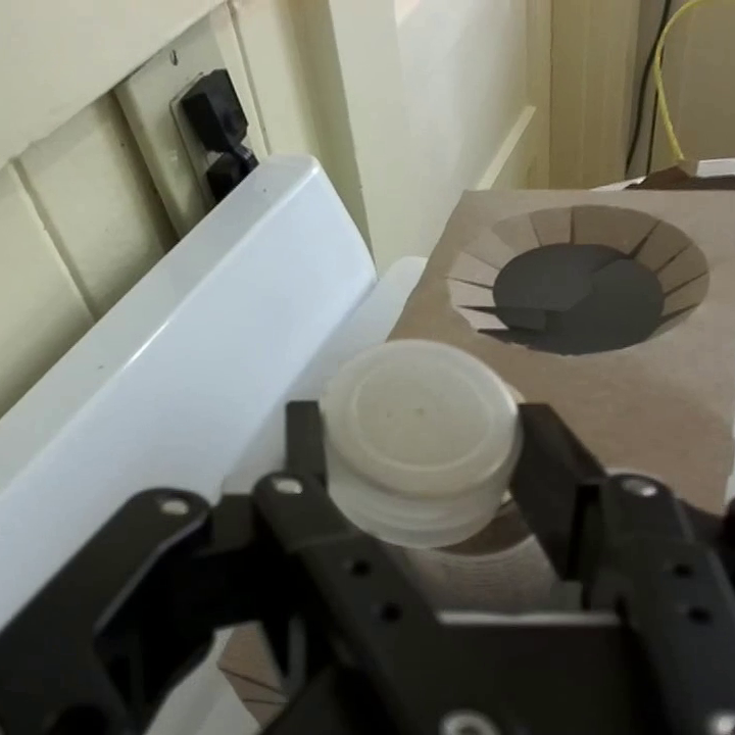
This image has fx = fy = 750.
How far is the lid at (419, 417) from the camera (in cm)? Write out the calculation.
True size ≈ 4.8 cm
Endpoints: (419, 339), (419, 548)
Apparent size = 548 - 339 = 209 px
Distance from the camera = focal length × true size / apparent size = 750 × 4.8 / 209 = 17.2 cm
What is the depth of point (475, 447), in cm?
15.8
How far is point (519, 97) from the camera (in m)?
1.324
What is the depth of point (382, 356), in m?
0.176
